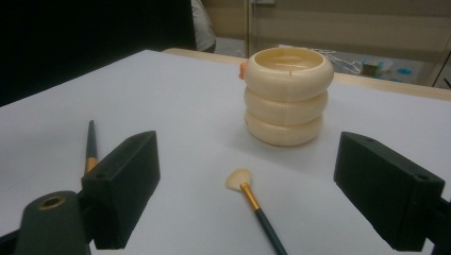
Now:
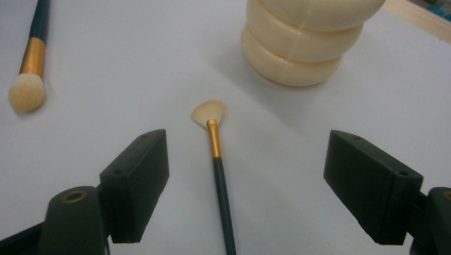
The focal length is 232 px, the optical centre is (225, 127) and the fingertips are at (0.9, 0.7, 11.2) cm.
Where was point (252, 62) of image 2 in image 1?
[259, 136]
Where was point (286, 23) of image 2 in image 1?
[276, 101]
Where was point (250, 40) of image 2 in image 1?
[253, 121]
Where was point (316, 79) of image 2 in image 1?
[311, 135]
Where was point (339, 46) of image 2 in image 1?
[318, 107]
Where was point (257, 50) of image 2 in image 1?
[261, 126]
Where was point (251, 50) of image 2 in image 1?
[256, 127]
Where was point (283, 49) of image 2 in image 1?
[280, 119]
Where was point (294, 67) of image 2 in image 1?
[292, 130]
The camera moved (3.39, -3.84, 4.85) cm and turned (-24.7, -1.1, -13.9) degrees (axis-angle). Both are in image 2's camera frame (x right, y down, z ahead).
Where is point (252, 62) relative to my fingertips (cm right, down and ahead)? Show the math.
Match in image 1: (259, 136)
Lens distortion: small
Without the rotation = (259, 136) rotated by (24.7, 1.1, 13.9) degrees = (276, 42)
Disparity in x = 276 - 252 = 24 px
Pixels from centre = 276 - 225 = 51 px
Depth = (focal length * move right - pixels from centre * move ahead) / disparity = (232 * 3.39 - 51 * 4.85) / 24 = (786.48 - 247.35) / 24 = 539.13 / 24 = 22.5 cm
Right of the camera = (x - centre x) * depth / focal length = (252 - 225) * 22.5 / 232 = 2.6 cm
Down from the camera = (y - centre y) * depth / focal length = (62 - 127) * 22.5 / 232 = -6.3 cm
From the fingertips = (right, down, depth) - fingertips = (2.6, -6.3, 22.5) - (0.9, 0.7, 11.2) = (1.7, -7.0, 11.3) cm
Would closing now pinch that exact spot? no
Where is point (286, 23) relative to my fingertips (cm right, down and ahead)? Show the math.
Match in image 1: (276, 101)
Lens distortion: small
Without the rotation = (276, 101) rotated by (24.7, 1.1, 13.9) degrees = (307, 5)
Disparity in x = 307 - 286 = 21 px
Pixels from centre = 307 - 225 = 82 px
Depth = (focal length * move right - pixels from centre * move ahead) / disparity = (232 * 3.39 - 82 * 4.85) / 21 = (786.48 - 397.7) / 21 = 388.78 / 21 = 18.5 cm
Right of the camera = (x - centre x) * depth / focal length = (286 - 225) * 18.5 / 232 = 4.9 cm
Down from the camera = (y - centre y) * depth / focal length = (23 - 127) * 18.5 / 232 = -8.3 cm
From the fingertips = (right, down, depth) - fingertips = (4.9, -8.3, 18.5) - (0.9, 0.7, 11.2) = (4.0, -9.0, 7.3) cm
Would closing now pinch that exact spot? no
